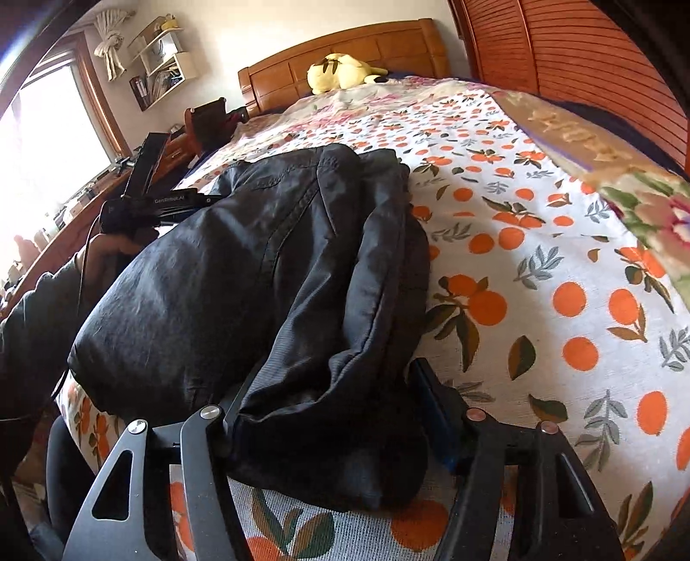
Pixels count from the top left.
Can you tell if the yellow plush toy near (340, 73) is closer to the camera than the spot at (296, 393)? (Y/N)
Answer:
N
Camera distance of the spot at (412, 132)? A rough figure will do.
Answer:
approx. 0.45m
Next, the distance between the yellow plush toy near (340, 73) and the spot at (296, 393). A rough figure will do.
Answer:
approx. 1.75m
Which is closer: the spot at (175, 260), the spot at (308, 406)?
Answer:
the spot at (308, 406)
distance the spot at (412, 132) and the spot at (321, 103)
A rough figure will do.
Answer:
approx. 1.08m
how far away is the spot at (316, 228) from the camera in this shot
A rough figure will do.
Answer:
approx. 0.15m
